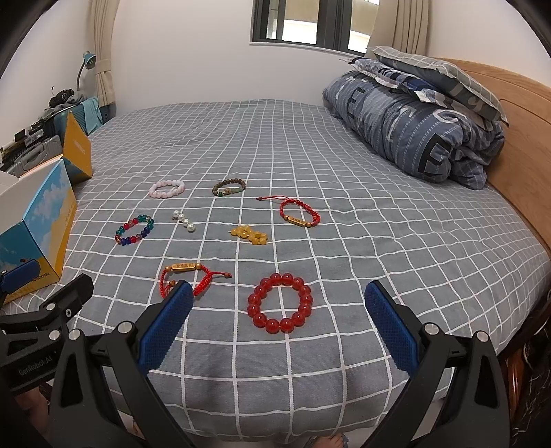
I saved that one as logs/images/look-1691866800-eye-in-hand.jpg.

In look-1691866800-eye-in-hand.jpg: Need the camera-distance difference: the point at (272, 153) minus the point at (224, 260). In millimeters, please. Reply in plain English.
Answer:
The point at (272, 153) sits deeper in the scene than the point at (224, 260), by 346 mm.
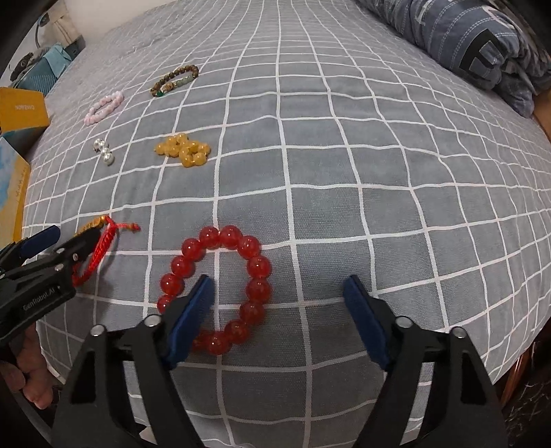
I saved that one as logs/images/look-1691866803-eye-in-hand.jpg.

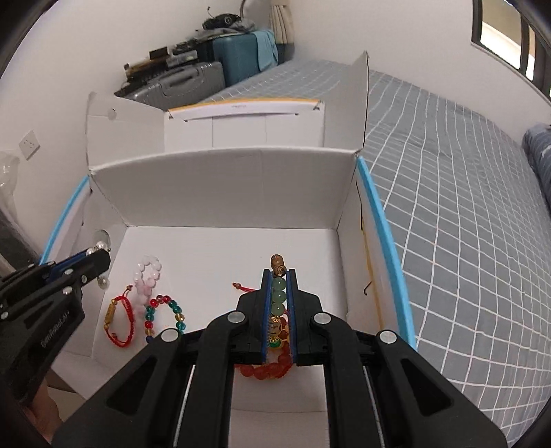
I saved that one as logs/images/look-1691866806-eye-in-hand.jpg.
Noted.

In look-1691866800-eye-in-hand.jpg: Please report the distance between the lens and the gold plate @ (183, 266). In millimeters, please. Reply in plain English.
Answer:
The gold plate @ (183, 266) lies at roughly 229 mm from the camera.
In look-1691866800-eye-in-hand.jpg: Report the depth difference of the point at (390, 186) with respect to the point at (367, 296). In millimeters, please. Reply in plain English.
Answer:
Seen from the camera, the point at (390, 186) lies further off than the point at (367, 296) by about 332 mm.
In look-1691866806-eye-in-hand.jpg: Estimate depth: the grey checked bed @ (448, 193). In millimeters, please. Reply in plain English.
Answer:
As far as I can tell, the grey checked bed @ (448, 193) is 341 mm from the camera.
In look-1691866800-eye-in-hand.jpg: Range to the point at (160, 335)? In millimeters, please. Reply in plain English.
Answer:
From the lens, the point at (160, 335) is about 68 mm away.
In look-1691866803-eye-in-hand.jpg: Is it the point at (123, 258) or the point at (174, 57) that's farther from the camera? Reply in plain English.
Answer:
Given the point at (123, 258) and the point at (174, 57), the farther one from the lens is the point at (174, 57).
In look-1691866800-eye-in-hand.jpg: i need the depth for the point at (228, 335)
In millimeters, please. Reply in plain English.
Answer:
Seen from the camera, the point at (228, 335) lies at a depth of 176 mm.
